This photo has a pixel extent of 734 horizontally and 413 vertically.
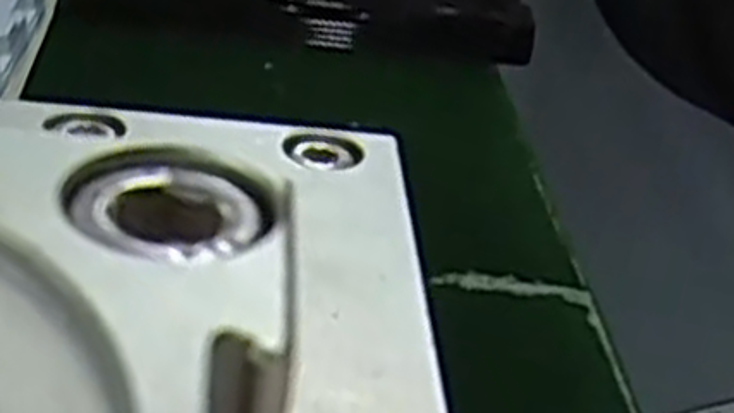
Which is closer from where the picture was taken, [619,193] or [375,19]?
[375,19]

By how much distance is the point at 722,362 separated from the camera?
53.54 inches

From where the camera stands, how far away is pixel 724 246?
123.5 cm

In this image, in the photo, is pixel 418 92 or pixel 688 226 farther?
pixel 688 226

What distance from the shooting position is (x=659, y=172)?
1.154 metres

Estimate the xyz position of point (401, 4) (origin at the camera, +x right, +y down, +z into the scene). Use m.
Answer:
(0.024, -0.140, 0.868)

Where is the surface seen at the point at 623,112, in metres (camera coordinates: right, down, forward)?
(0.216, -0.080, 1.080)

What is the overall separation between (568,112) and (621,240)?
18.9 cm

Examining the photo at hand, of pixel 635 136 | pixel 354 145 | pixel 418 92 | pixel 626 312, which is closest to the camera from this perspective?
pixel 354 145

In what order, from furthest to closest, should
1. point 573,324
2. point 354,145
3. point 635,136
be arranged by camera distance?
1. point 635,136
2. point 573,324
3. point 354,145

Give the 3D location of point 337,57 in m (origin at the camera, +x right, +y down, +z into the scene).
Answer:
(-0.019, -0.097, 0.820)

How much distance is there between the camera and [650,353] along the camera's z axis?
134.3cm

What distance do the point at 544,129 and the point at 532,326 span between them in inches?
21.73

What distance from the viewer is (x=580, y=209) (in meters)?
1.205

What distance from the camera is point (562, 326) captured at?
23.40 inches

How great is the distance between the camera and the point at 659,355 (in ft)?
4.412

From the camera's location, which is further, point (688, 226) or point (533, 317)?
point (688, 226)

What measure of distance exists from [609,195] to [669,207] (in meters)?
0.059

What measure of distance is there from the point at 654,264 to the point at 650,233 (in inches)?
1.81

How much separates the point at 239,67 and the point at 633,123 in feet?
1.373

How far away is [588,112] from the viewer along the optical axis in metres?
1.090

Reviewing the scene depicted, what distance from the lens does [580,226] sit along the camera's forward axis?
1.224 metres

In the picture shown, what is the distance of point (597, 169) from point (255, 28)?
43.8 cm
